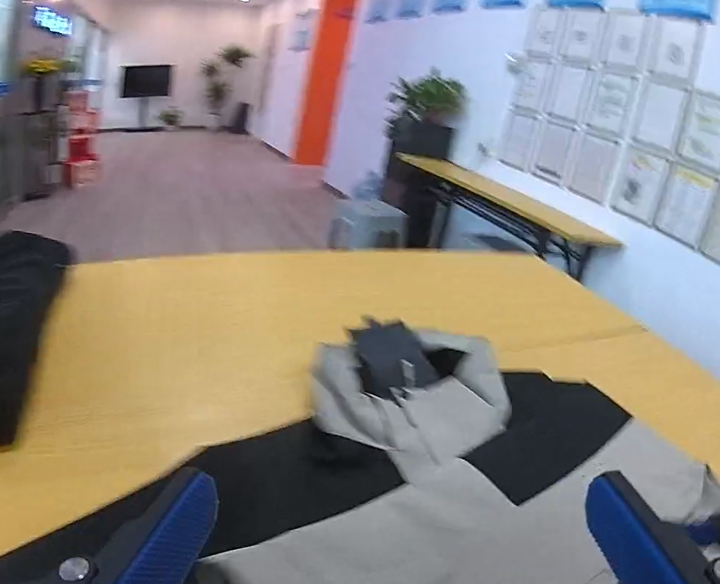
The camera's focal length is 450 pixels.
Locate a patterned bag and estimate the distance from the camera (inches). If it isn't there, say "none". none
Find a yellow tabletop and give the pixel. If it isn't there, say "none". [241, 311]
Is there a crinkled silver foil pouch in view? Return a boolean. false
